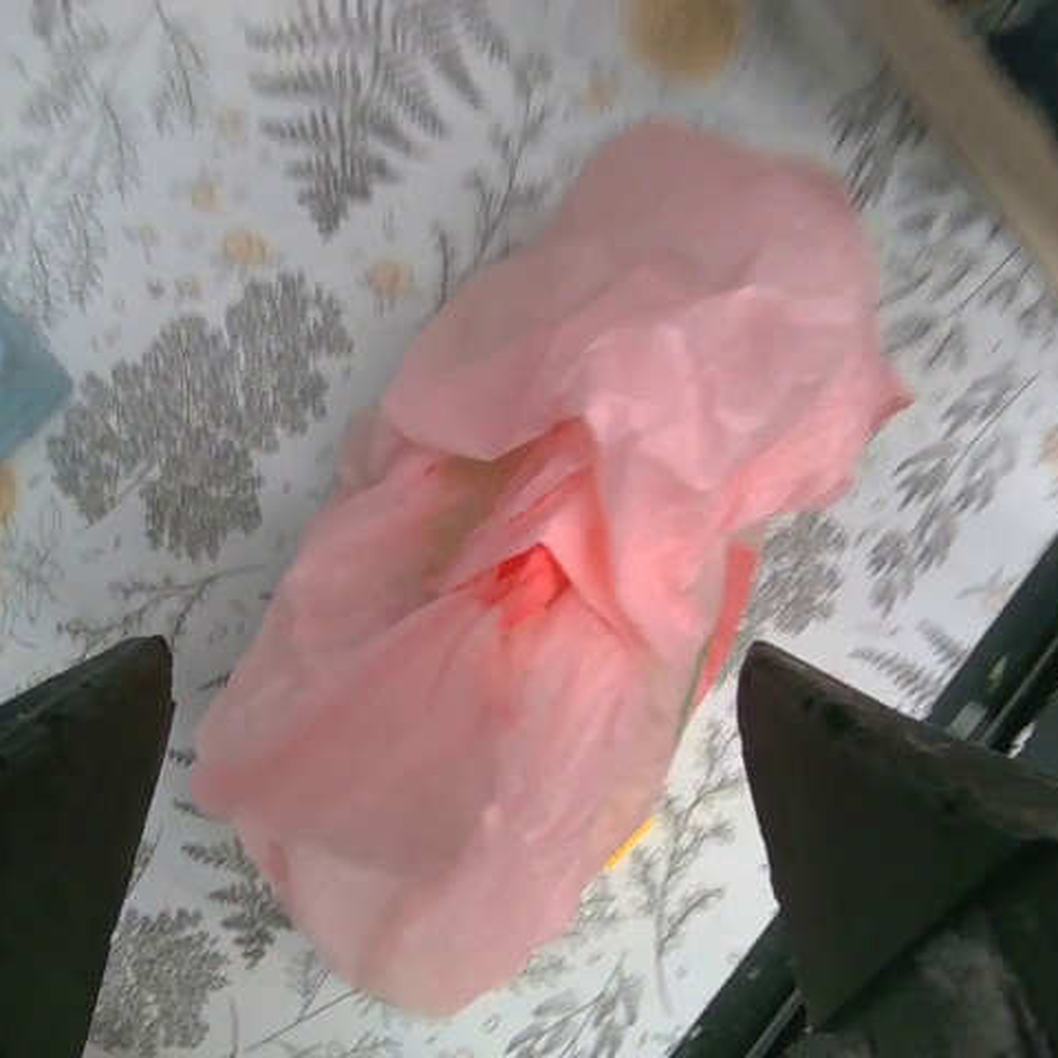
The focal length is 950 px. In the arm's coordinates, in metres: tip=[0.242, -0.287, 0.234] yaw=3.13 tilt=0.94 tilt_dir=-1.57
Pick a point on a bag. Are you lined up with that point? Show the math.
Bag: pixel (514, 728)
Going straight down, the gripper lands at: (456, 642)
Error right in the picture: about 0.014 m
Error up in the picture: about -0.021 m
Picture right, in the arm's axes = (cos(yaw), sin(yaw)) = (cos(3.13), sin(3.13)) = (-1.000, 0.012)
Picture up, in the arm's axes = (-sin(yaw), cos(yaw)) = (-0.012, -1.000)
Move = error right * picture right + error up * picture up = 0.014 * (-1.000, 0.012) + (-0.021) * (-0.012, -1.000) = (-0.014, 0.021) m
Target = tip + move = (0.242, -0.287) + (-0.014, 0.021) = (0.228, -0.266) m
Length of the move = sqrt((-0.014)^2 + 0.021^2) = 0.025 m
Lined up (within 0.02 m)? 0.025 >= 0.02, so no
